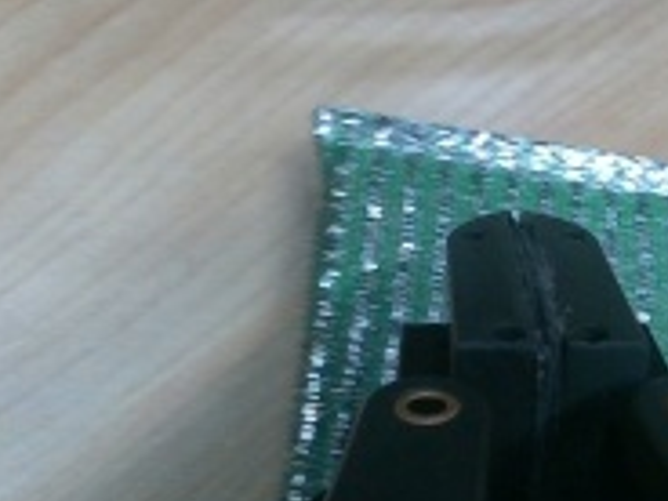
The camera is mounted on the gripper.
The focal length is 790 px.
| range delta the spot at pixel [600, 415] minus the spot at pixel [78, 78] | -8.8 centimeters |
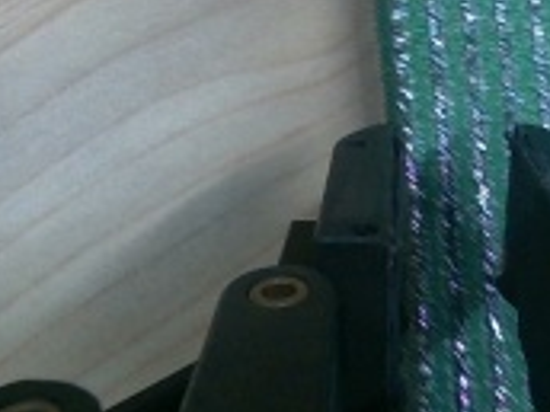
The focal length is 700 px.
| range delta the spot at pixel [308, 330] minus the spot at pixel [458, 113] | -4.3 centimeters |
